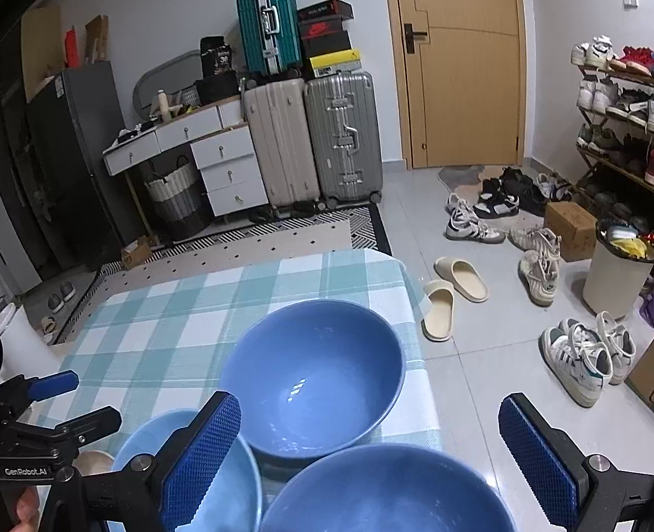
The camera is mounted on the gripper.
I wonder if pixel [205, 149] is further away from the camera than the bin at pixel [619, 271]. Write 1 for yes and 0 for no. 1
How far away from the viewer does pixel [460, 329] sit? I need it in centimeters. I'd estimate 100.4 centimeters.
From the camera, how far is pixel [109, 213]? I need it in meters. About 1.902 meters.
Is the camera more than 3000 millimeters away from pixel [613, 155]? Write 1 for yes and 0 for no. 0
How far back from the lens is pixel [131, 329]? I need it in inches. About 21.8 inches from the camera.
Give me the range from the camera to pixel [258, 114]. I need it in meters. About 1.651 meters.
